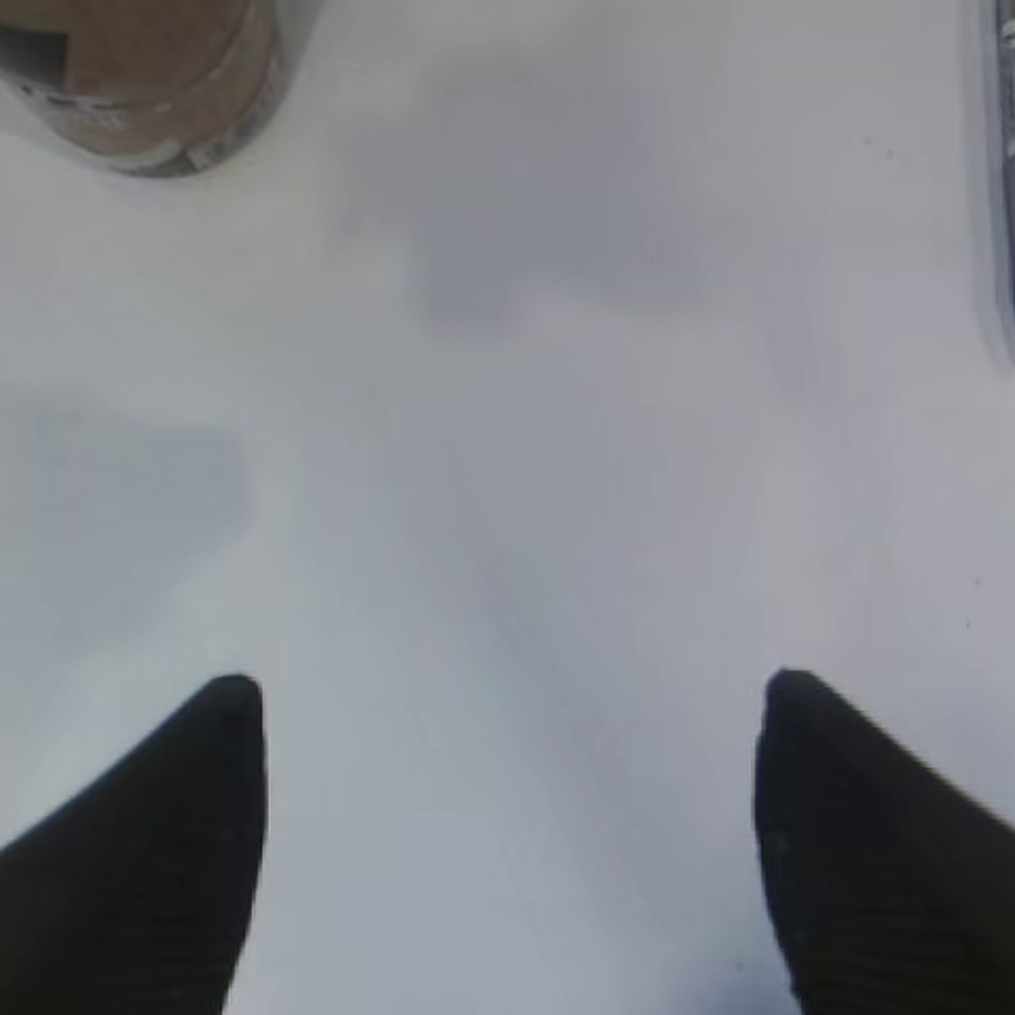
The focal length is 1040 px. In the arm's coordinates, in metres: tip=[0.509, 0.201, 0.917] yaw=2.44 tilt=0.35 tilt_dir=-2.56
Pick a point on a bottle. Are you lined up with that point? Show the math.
Bottle: at (161, 85)
Where the gripper would land: (444, 579)
Error right in the image ~ -0.056 m
Error up in the image ~ 0.099 m
Image right, in the arm's axes = (cos(yaw), sin(yaw)) = (cos(2.44), sin(2.44)) = (-0.764, 0.645)
Image up, in the arm's axes = (-sin(yaw), cos(yaw)) = (-0.645, -0.764)
Move = error right * image right + error up * image up = -0.056 * (-0.764, 0.645) + 0.099 * (-0.645, -0.764) = (-0.021, -0.112) m
New position = tip + move = (0.509, 0.201) + (-0.021, -0.112) = (0.488, 0.089) m
Length of the move = sqrt((-0.021)**2 + (-0.112)**2) = 0.114 m
Lined up (within 0.02 m)? 0.114 >= 0.02, so no
